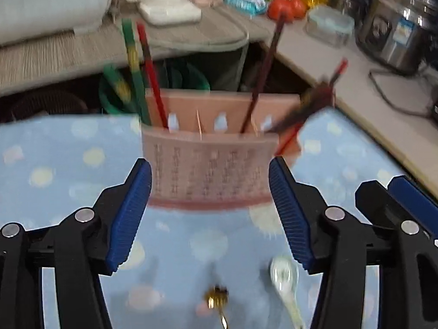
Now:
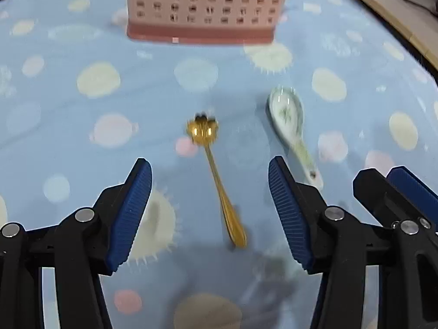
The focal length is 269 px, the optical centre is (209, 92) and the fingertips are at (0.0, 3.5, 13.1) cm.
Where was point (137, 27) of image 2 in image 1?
[155, 201]
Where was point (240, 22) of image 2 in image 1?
[247, 193]
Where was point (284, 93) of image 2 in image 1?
[283, 259]
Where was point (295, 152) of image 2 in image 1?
[288, 310]
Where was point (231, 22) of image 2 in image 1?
[239, 194]
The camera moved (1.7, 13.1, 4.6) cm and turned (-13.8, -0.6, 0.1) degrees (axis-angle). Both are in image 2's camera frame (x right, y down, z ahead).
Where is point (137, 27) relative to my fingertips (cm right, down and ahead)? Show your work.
Same point in image 1: (155, 201)
Lens distortion: too large to triangulate
Depth by eye ≈ 29.9 cm
Right of the camera ≈ -8.3 cm
Down from the camera ≈ -7.6 cm
From the fingertips = (right, down, depth) − fingertips = (-8.3, -7.6, 29.9) − (0.0, 3.5, 13.1) = (-8.3, -11.1, 16.8) cm
If I closed now, would that point be between the fingertips? no
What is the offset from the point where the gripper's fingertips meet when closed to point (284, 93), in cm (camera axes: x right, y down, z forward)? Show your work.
Same point in image 1: (283, 259)
Lens distortion: too large to triangulate
Depth by eye ≈ 26.8 cm
Right of the camera ≈ 7.8 cm
Down from the camera ≈ 0.1 cm
From the fingertips = (right, down, depth) − fingertips = (7.8, 0.1, 26.8) − (0.0, 3.5, 13.1) = (7.8, -3.4, 13.7) cm
If I closed now, would that point be between the fingertips? no
